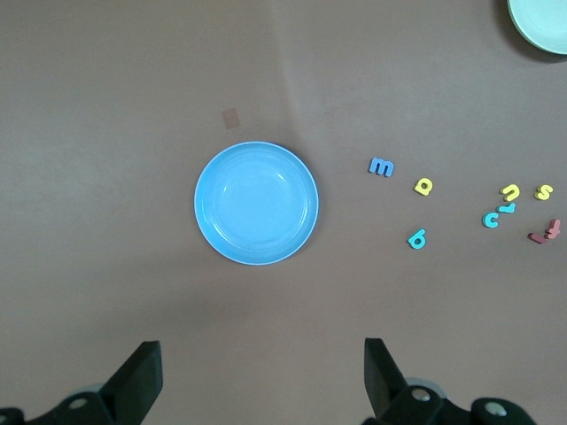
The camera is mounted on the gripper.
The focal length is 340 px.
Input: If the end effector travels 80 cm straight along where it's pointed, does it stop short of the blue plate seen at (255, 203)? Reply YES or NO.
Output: NO
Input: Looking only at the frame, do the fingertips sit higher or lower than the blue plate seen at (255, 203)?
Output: lower
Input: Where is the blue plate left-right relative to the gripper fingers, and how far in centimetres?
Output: left 4.1 cm
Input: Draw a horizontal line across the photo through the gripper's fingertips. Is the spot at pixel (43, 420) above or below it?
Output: below
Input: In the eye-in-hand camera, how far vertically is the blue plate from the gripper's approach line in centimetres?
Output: up 4.8 cm
